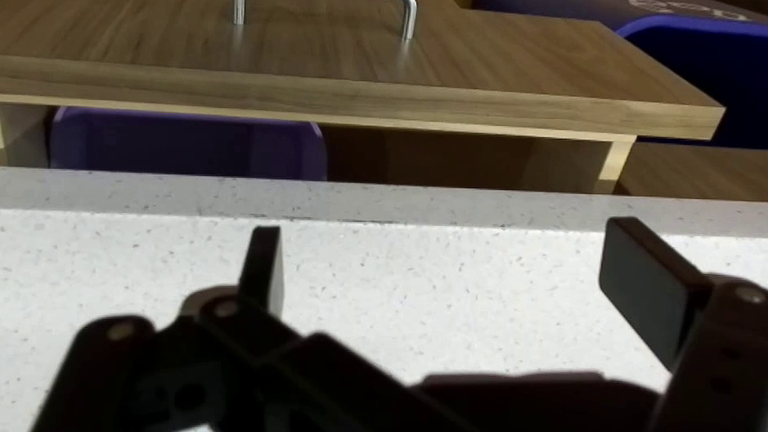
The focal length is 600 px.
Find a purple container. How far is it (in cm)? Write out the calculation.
Location: (116, 141)
Opposite edges: (49, 136), (325, 151)
Apparent size = sqrt((325 - 49)^2 + (151 - 136)^2) = 276 px
True size: about 17.7 cm
Depth = focal length * true size / apparent size = 600 * 17.7 / 276 = 38.5 cm
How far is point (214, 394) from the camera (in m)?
0.12
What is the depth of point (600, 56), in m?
0.37
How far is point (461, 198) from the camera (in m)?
0.32
